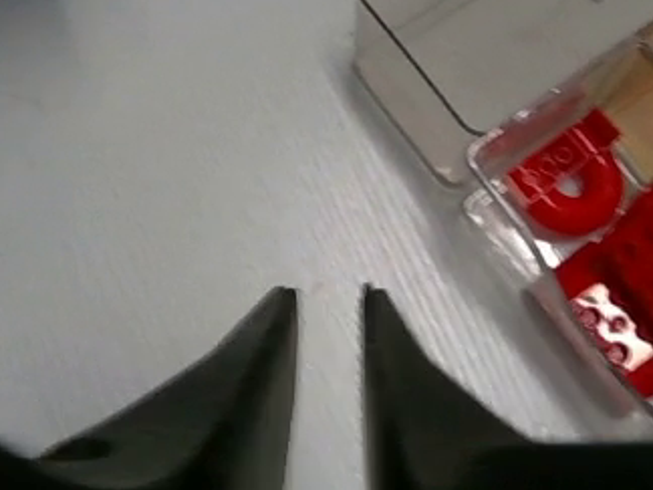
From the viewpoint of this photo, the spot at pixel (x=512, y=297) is 31.6 centimetres away.
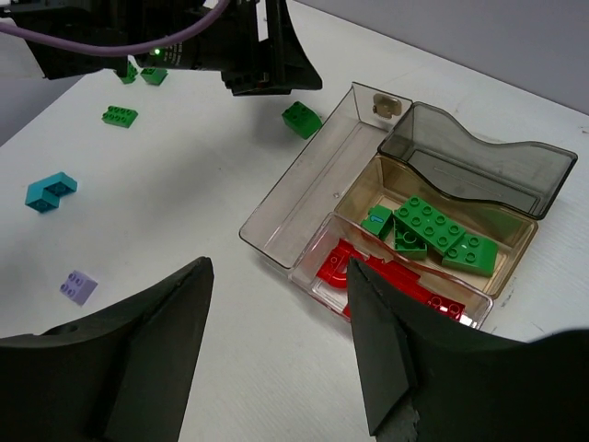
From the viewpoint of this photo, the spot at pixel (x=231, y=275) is 43.0 centimetres away.
